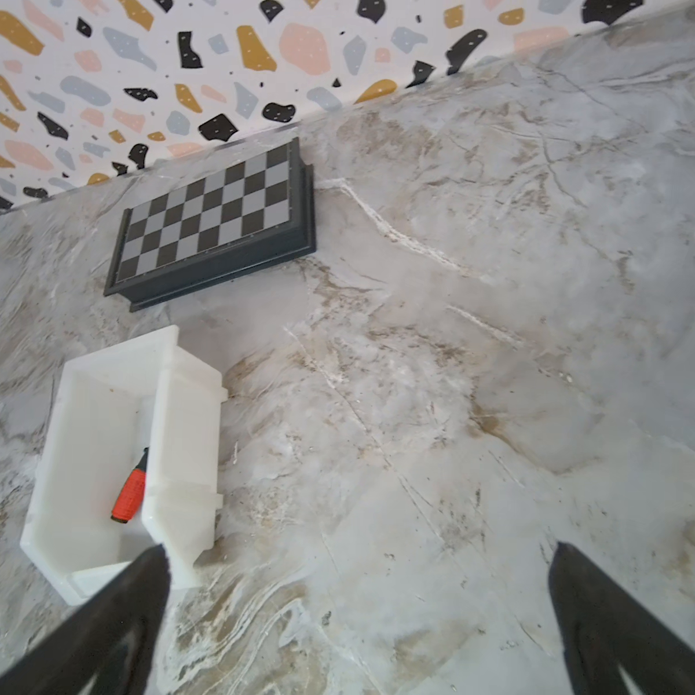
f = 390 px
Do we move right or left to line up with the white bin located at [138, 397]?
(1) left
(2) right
1
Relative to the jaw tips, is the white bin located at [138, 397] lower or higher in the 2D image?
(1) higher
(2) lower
1
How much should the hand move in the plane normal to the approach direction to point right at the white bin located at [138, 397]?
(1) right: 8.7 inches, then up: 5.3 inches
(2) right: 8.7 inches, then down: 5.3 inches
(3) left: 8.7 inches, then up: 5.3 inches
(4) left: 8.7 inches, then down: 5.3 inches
4
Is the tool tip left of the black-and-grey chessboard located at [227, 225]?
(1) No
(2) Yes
1
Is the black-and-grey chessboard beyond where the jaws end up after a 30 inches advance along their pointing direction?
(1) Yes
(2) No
2
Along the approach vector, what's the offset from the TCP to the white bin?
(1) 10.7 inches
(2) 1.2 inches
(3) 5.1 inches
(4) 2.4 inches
1
